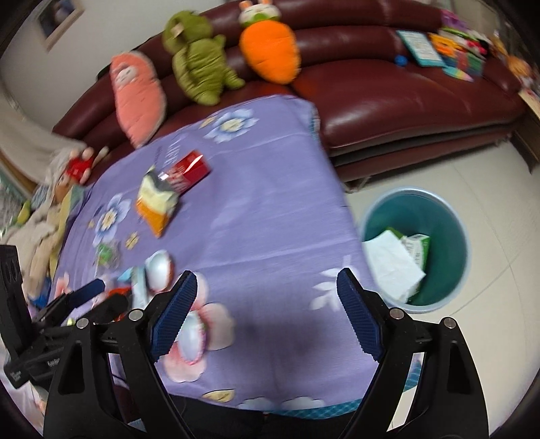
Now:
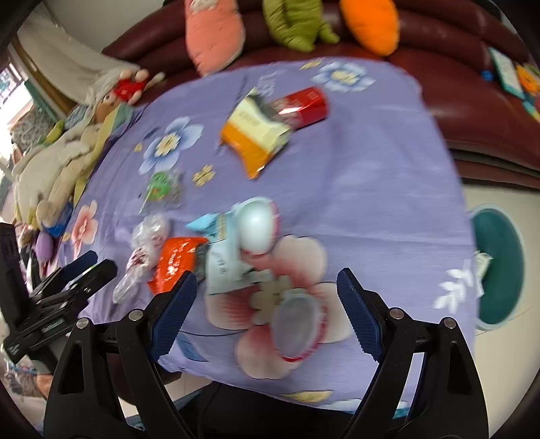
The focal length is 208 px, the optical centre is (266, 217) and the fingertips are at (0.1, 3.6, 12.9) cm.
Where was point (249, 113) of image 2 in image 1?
[147, 188]
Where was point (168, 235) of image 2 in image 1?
[114, 289]
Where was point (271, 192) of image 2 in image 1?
[170, 244]
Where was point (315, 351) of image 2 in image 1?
[205, 356]
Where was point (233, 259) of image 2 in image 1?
[144, 297]
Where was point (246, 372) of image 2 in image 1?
[172, 378]
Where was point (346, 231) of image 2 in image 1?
[220, 261]
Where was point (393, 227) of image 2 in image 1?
[258, 249]
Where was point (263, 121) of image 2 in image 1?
[156, 192]
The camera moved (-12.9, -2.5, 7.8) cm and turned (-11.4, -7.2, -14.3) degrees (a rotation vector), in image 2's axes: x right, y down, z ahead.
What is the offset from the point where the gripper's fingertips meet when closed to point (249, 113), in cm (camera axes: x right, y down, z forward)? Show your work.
Match in image 1: (147, 188)
Lens distortion: too large to triangulate
Depth ≈ 27.2 cm
Right of the camera ≈ -2.5 cm
Down from the camera ≈ -15.0 cm
From the fingertips = (right, down, depth) - fingertips = (-2.5, -15.0, 27.2) - (0.1, 3.6, 12.9) = (-2.6, -18.6, 14.3) cm
Between the fingers? no
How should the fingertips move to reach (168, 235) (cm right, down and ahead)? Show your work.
Match in image 1: (114, 289)
Lens distortion: too large to triangulate
Depth ≈ 28.2 cm
Right of the camera ≈ -14.4 cm
Down from the camera ≈ 2.7 cm
From the fingertips = (right, down, depth) - fingertips = (-14.4, 2.7, 28.2) - (0.1, 3.6, 12.9) = (-14.5, -0.9, 15.3) cm
Between the fingers? no
